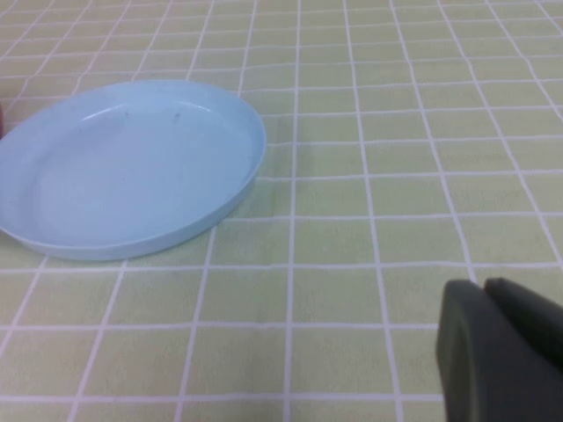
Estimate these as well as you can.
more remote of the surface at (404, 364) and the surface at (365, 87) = surface at (365, 87)
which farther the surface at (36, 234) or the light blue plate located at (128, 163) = light blue plate located at (128, 163)
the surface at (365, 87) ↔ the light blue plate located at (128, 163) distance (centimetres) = 22
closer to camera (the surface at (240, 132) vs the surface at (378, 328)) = surface at (378, 328)
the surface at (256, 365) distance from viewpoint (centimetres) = 27
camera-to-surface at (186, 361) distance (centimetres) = 27
